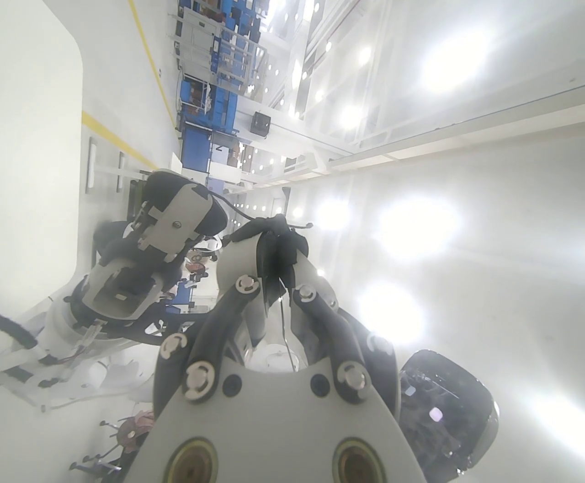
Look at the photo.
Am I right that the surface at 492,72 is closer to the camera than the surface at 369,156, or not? Yes
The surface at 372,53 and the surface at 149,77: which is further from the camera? The surface at 372,53
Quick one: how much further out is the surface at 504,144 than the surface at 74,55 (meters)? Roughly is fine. 2.9 meters
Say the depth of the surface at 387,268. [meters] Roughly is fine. 4.6 meters
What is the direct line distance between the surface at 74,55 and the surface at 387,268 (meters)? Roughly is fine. 5.2 meters
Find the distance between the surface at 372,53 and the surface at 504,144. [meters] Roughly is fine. 3.7 meters
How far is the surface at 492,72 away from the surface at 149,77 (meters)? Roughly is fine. 5.5 meters
